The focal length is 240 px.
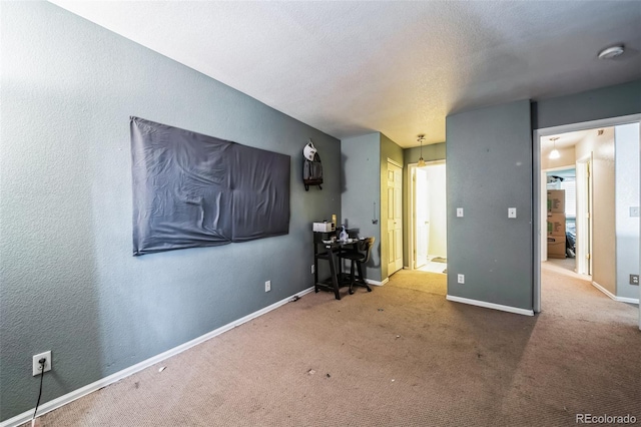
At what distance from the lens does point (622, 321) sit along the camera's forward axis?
255cm

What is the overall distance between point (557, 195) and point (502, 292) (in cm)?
494

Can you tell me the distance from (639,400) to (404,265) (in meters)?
3.49

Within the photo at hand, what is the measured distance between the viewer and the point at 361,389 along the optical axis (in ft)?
5.43

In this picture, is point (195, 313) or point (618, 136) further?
point (618, 136)

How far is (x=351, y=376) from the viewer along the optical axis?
1786 mm

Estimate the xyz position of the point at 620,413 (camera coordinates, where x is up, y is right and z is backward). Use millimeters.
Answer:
(-1156, 1735, -1415)

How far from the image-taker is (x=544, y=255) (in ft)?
18.2

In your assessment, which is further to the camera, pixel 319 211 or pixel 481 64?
pixel 319 211

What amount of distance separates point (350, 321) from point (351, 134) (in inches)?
111

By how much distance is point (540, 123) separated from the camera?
113 inches

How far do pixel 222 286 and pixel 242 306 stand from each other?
36 centimetres

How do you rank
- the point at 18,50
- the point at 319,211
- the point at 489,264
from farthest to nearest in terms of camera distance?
the point at 319,211
the point at 489,264
the point at 18,50

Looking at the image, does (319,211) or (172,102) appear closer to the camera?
(172,102)

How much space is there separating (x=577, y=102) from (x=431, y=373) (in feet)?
10.7

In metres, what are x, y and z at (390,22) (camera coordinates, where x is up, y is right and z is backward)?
(1.28, 0.47, -1.64)

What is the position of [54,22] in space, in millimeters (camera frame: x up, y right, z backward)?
(1188, -1656, -1523)

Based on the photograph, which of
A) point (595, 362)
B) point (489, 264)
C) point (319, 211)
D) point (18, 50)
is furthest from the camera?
point (319, 211)

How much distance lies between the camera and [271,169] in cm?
295

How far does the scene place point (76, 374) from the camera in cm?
160

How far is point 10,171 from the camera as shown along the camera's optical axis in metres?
1.38

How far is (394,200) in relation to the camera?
4.47m

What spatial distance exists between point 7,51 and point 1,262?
1.18 meters
